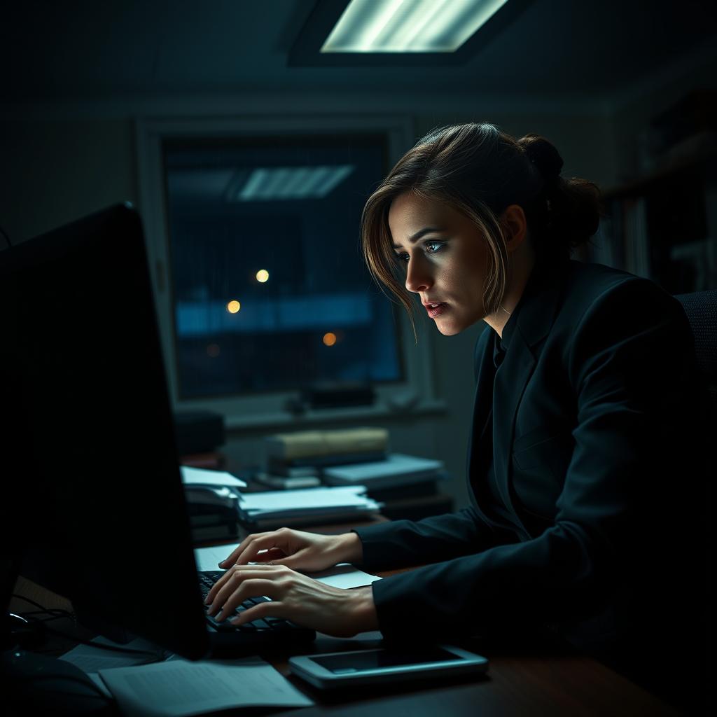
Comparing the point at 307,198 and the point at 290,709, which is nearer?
the point at 290,709

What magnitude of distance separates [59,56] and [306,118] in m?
1.12

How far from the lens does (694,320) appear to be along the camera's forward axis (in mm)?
1031

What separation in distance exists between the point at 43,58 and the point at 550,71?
2.07m

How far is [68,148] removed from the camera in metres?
3.22

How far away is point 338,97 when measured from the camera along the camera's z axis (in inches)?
137

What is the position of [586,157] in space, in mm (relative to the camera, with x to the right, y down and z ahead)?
(1140, -1004, 3789)

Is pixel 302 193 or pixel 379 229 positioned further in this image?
pixel 302 193

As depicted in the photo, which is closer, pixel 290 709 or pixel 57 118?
pixel 290 709

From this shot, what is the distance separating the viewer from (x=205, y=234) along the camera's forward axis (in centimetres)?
349

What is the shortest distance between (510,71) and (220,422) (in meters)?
1.99

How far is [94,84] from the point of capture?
3.07 meters

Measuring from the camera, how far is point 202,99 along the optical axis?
11.0ft

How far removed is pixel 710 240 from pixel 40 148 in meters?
2.86

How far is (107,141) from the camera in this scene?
3.27 m

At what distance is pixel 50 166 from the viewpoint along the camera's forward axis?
3.21 meters

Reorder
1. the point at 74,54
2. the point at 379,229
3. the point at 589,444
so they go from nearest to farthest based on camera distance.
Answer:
the point at 589,444 → the point at 379,229 → the point at 74,54

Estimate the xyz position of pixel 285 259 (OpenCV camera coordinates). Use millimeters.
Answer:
(-343, -465, 3555)

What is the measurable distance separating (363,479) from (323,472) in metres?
0.24

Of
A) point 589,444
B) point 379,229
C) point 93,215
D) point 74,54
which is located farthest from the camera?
point 74,54

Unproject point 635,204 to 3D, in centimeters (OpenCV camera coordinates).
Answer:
(123, -68, 336)

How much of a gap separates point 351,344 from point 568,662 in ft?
9.70

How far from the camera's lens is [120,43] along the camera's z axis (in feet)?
8.89
